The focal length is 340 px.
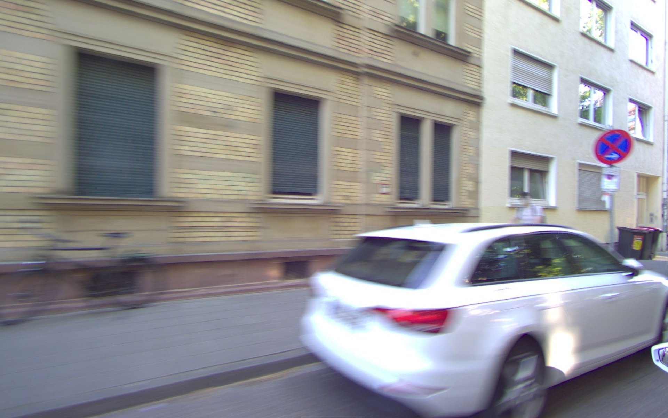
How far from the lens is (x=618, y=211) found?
12.9m

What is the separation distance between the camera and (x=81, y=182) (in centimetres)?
481

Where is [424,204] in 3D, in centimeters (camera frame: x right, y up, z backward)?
(194, 14, -754)

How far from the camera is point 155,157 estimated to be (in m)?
5.15

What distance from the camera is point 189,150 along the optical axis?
5.33 metres

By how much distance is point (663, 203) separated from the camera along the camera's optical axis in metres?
15.1

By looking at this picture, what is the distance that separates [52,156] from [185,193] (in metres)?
1.66

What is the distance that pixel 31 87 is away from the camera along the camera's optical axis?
14.5 ft

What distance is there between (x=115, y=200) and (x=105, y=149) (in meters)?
0.79

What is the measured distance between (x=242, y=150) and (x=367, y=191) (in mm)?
2594

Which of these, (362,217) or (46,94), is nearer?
(46,94)

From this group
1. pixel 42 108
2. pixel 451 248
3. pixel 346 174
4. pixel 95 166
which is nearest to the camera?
pixel 451 248

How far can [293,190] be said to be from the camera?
254 inches

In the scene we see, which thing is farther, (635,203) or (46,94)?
(635,203)

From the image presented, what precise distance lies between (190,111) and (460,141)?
6.04 meters

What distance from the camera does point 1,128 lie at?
4.21 meters

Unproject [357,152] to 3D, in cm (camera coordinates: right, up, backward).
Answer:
(43, 114, -692)

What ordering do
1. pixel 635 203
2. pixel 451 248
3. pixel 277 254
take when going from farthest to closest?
pixel 635 203 → pixel 277 254 → pixel 451 248

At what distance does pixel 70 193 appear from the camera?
4.62 meters

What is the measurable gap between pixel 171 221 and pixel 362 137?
3805 millimetres

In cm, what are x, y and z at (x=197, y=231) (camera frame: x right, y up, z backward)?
(-219, -30, -540)

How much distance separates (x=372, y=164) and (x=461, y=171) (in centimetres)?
268

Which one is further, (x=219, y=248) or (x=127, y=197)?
(x=219, y=248)
